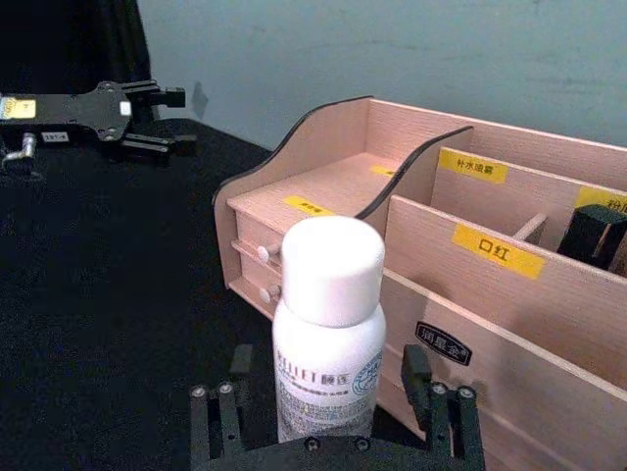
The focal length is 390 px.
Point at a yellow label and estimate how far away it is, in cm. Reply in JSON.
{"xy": [482, 244], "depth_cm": 22.2}
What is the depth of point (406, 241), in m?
0.262
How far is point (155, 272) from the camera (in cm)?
35.9
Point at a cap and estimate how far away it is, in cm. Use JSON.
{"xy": [331, 254], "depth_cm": 12.4}
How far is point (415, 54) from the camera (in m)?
0.417
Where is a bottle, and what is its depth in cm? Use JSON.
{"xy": [329, 321], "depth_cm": 13.0}
